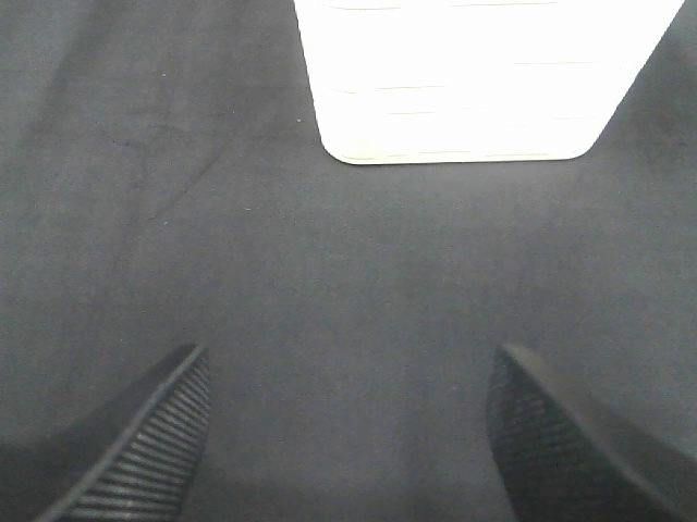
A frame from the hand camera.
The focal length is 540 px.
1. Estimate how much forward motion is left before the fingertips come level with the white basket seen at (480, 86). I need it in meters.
0.260 metres
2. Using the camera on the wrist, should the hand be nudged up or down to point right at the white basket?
up
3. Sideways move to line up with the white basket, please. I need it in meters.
right by 0.090 metres
